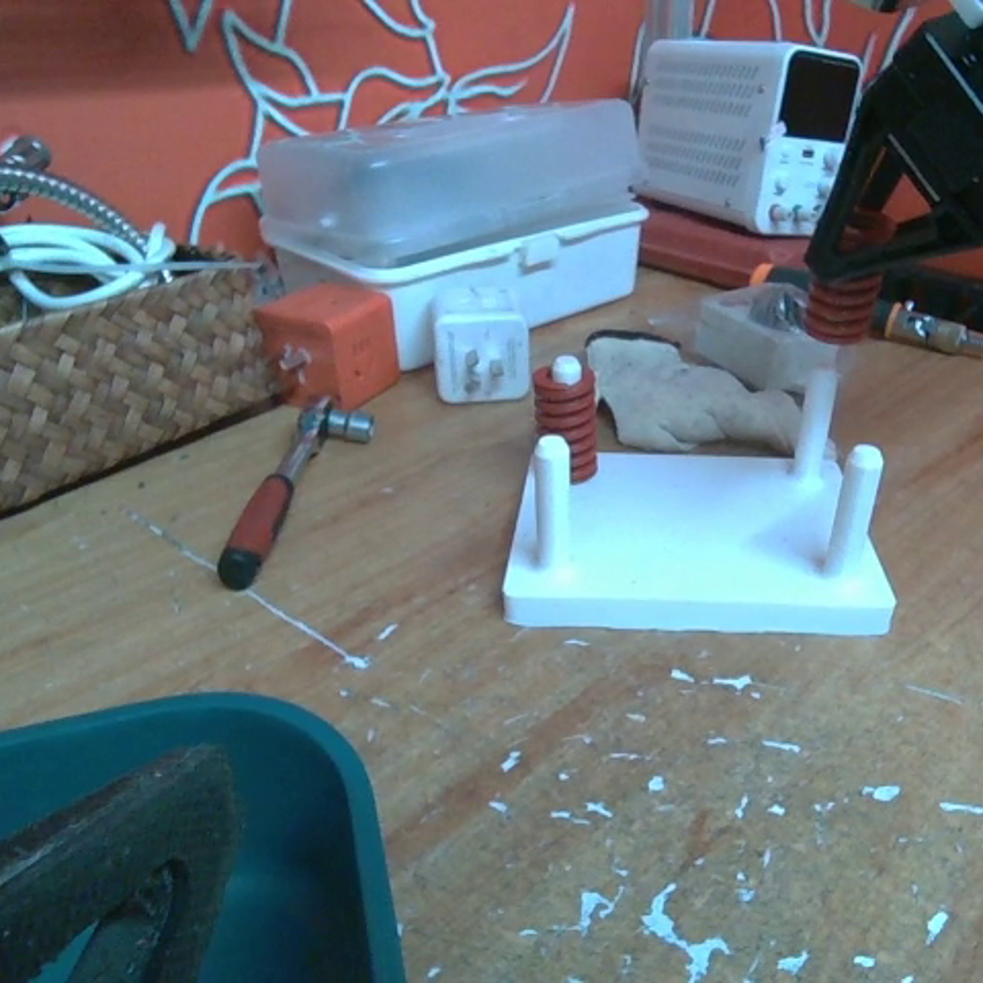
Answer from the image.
For alignment with the screwdriver handle located at <254, 533>, is a left correction of the hand required? (yes/no)
=> Yes.
find the forward offset of the large spring located at <564, 383> from the fingertips along the approach axis
Roughly is fine. Say it as you would aloud.
=> Twenty-eight centimetres.
Along the approach direction, how far is the screwdriver handle located at <254, 533> past the fingertips? Roughly is fine. Say it as you would aloud.
=> Twenty-three centimetres.
From where this photo was taken, how far away is the wicker basket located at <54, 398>? Roughly is fine. Say it as you would aloud.
=> Thirty-seven centimetres.
How far do the fingertips need to slide left or right to match up with the wicker basket? Roughly is fine. Say it as you would aloud.
=> Twenty-seven centimetres left.
Are the gripper and the large spring located at <564, 383> aligned to within 3 centimetres? (yes/no)
=> No.
